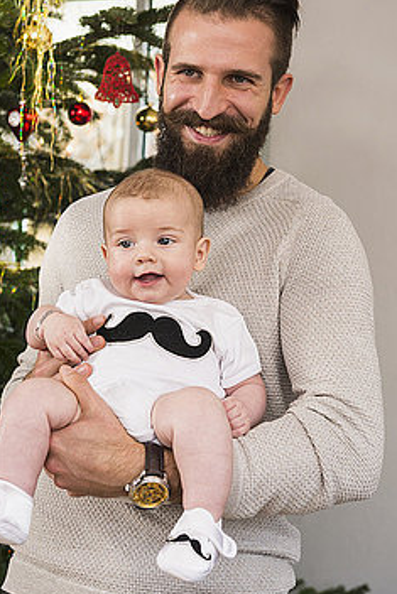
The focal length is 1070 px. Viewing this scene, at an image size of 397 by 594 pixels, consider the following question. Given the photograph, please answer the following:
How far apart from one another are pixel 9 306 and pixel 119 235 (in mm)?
1098

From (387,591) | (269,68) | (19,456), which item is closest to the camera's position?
(19,456)

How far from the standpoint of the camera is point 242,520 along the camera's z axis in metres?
1.39

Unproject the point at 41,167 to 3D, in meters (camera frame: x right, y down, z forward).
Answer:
(-0.36, -0.30, 2.44)

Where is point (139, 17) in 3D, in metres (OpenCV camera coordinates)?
(-0.13, -0.61, 2.33)

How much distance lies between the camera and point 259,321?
1.42m

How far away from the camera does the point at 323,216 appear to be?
56.4 inches

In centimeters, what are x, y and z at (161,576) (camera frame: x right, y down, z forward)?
(-5, 35, 136)

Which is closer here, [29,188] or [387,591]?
[29,188]

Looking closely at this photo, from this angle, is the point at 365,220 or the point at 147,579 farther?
the point at 365,220

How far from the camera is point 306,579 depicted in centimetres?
335

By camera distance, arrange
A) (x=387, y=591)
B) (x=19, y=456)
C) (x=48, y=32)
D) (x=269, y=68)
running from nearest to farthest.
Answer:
(x=19, y=456) < (x=269, y=68) < (x=48, y=32) < (x=387, y=591)

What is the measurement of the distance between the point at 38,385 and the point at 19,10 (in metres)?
1.09

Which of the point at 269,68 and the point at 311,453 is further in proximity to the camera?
the point at 269,68

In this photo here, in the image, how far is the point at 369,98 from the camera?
10.5ft

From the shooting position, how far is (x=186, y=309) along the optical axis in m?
1.40

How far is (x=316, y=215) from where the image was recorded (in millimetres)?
1436

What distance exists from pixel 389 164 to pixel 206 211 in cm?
178

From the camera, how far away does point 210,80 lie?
149cm

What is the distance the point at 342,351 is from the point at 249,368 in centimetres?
12

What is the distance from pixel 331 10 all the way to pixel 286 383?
2067mm

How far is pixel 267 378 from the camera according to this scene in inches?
56.4

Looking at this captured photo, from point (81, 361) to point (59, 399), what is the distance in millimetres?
83
